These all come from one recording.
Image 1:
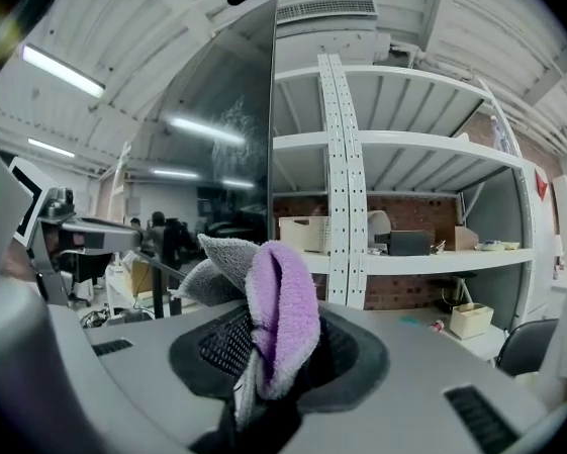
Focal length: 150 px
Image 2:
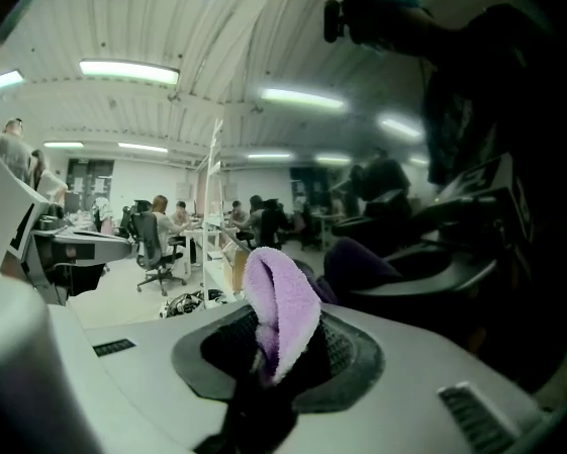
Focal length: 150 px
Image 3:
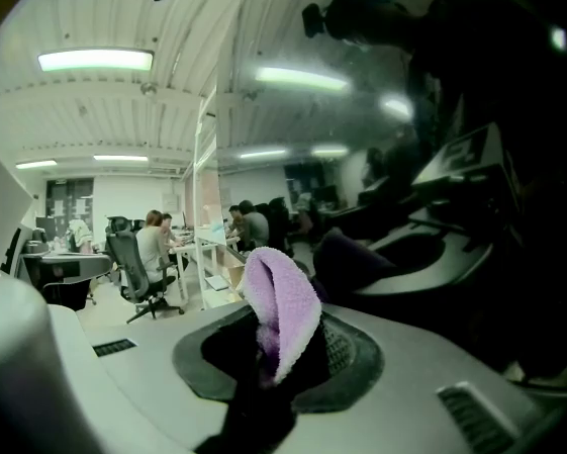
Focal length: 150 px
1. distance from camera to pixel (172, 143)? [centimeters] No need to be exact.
~283 cm
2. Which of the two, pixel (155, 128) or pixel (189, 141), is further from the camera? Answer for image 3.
pixel (189, 141)
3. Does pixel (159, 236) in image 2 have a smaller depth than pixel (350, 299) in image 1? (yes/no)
no
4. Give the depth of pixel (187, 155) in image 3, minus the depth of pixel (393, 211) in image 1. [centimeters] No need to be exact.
242 cm
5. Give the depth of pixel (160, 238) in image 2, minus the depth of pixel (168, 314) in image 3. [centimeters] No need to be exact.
29 cm
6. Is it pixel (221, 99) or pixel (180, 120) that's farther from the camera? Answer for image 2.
pixel (180, 120)
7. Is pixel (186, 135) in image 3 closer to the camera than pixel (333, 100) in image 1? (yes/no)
no
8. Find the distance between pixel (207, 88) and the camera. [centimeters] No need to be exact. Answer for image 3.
~159 cm
